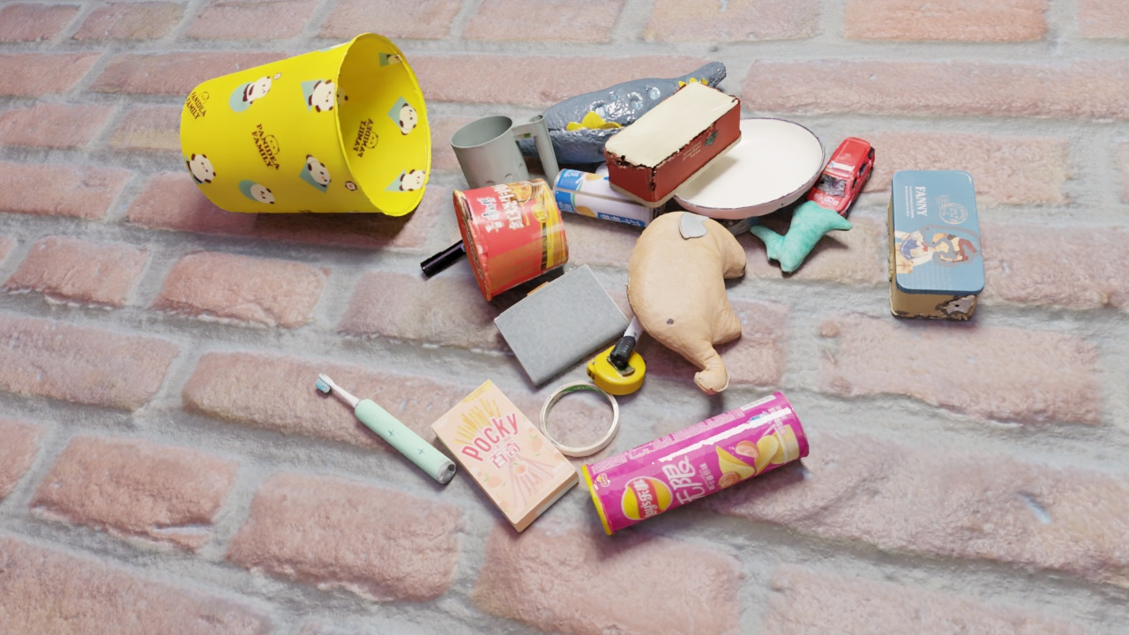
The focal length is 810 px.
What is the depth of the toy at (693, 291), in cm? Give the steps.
Edge pixels: (714, 219), (702, 391)
True size ≈ 18.8 cm
Size in pixels = √((714 − 702)² + (391 − 219)²) = 172 px
Depth = focal length × true size / size in pixels = 810 × 18.8 / 172 = 88.5 cm
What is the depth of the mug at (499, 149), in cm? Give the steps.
Edge pixels: (453, 151), (554, 151)
True size ≈ 12.8 cm
Size in pixels = 554 − 453 = 101 px
Depth = focal length × true size / size in pixels = 810 × 12.8 / 101 = 102.7 cm
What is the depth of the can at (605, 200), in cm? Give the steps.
Edge pixels: (553, 186), (660, 208)
True size ≈ 13.7 cm
Size in pixels = √((660 − 553)² + (208 − 186)²) = 109 px
Depth = focal length × true size / size in pixels = 810 × 13.7 / 109 = 101.8 cm
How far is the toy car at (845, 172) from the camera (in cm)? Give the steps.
Edge pixels: (865, 140), (824, 208)
True size ≈ 9.4 cm
Size in pixels = √((865 − 824)² + (208 − 140)²) = 79 px
Depth = focal length × true size / size in pixels = 810 × 9.4 / 79 = 96.4 cm
